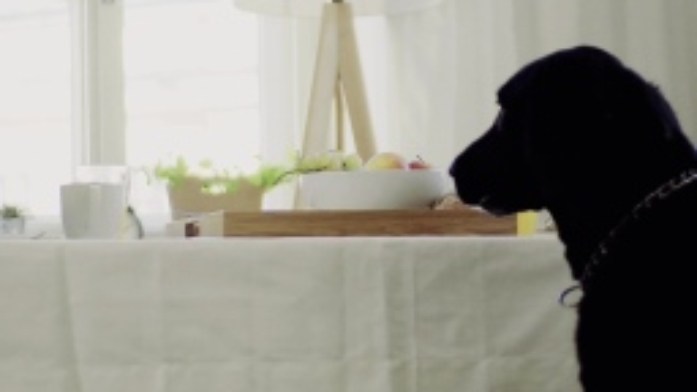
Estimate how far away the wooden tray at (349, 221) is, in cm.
198.5
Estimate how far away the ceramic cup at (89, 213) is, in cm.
202.0
